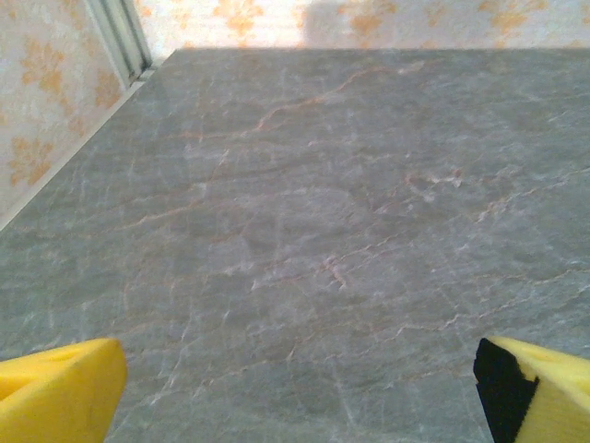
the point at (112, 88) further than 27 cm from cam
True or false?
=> true
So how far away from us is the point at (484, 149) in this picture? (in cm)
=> 26.3 cm
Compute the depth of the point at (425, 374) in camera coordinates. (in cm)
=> 16.0 cm
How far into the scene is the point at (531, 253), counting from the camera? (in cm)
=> 19.9 cm
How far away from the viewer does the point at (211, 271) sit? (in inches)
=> 8.2 in
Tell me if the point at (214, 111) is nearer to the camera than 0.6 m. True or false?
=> true
